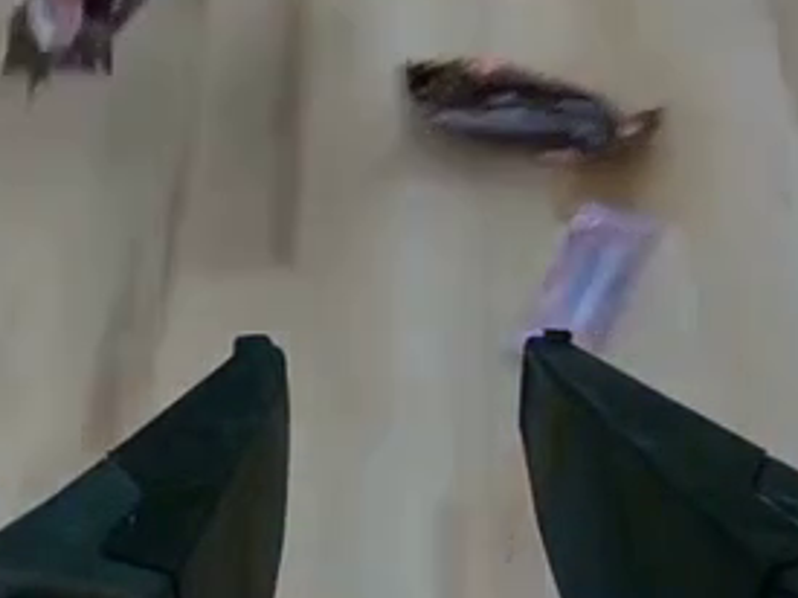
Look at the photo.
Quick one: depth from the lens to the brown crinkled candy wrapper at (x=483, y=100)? Roughly 12.7 in from the viewpoint.
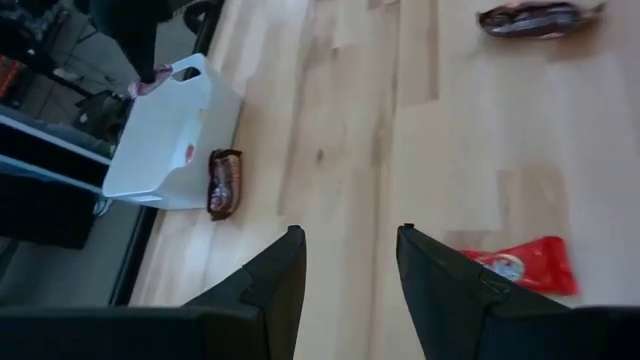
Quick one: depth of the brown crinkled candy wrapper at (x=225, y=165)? Roughly 15.5 in from the viewpoint.
